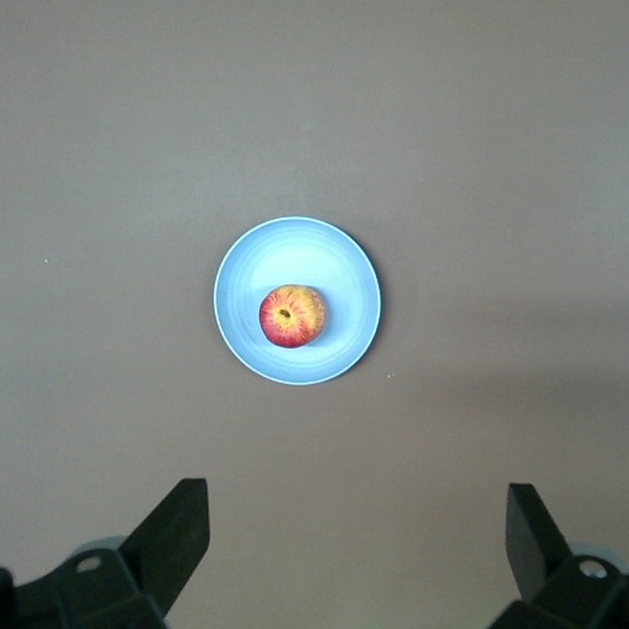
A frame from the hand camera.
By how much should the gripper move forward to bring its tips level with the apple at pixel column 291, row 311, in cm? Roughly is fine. 40 cm
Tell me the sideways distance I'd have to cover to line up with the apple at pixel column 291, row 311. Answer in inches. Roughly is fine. left by 4 in
